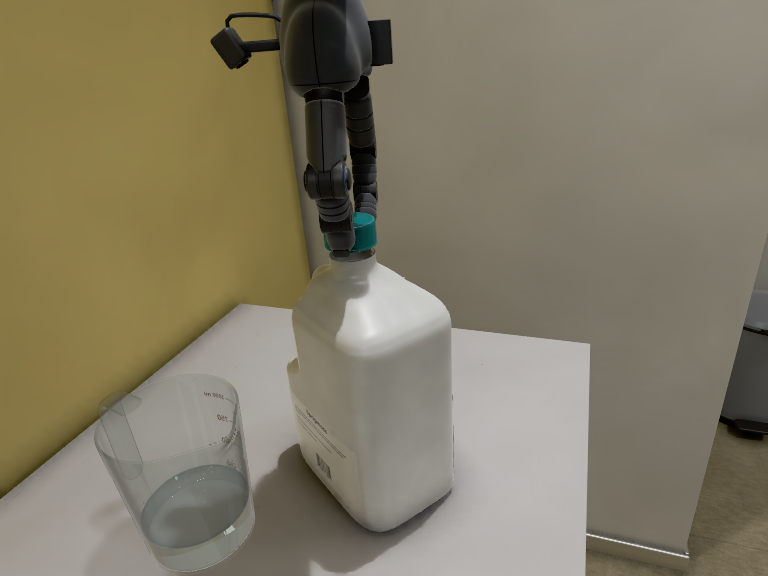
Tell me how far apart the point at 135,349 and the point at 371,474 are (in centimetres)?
45.2

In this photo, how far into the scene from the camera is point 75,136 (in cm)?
64.2

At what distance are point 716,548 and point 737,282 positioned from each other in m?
0.75

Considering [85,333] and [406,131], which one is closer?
[85,333]

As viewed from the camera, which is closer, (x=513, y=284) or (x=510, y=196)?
(x=510, y=196)

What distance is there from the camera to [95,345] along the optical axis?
2.283 ft

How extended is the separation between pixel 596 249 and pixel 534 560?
66.5cm

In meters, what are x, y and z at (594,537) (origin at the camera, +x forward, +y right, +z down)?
(1.291, 0.509, 0.603)

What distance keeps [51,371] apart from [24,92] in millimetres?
317

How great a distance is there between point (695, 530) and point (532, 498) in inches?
43.23

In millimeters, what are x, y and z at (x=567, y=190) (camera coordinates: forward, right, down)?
(971, 333, -177)

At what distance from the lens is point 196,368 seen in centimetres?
79.6

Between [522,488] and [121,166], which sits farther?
[121,166]

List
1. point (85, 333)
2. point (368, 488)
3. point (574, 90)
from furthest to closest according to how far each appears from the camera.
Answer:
point (574, 90) > point (85, 333) > point (368, 488)

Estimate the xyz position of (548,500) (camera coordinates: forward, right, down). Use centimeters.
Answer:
(53.5, 16.5, 21.3)

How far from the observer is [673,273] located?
972mm

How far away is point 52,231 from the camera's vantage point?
2.048 feet

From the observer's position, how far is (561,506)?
1.731 ft

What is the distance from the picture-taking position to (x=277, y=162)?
1071 millimetres

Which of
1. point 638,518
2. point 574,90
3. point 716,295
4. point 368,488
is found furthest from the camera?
point 638,518

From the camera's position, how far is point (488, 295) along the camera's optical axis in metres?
1.12

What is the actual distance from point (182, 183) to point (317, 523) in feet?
1.79

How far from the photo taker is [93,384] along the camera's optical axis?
27.49 inches
